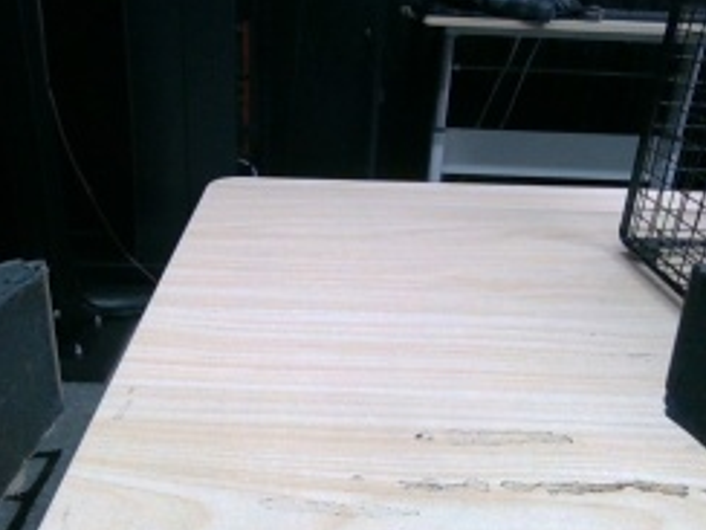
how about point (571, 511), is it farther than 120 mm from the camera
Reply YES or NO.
YES
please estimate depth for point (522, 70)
approximately 206.1 cm
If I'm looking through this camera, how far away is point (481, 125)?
approximately 214.2 cm
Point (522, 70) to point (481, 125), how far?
approximately 21.4 cm
